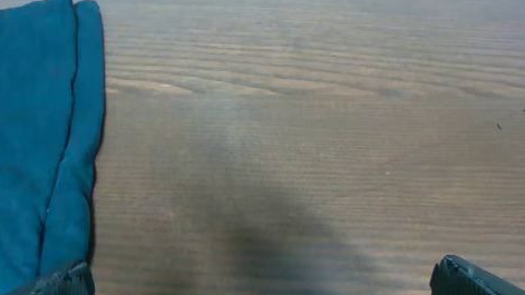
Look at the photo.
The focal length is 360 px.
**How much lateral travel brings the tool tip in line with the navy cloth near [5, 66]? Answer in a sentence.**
My estimate is 0.219 meters to the left.

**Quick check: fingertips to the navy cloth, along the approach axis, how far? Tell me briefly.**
Approximately 0.232 meters.

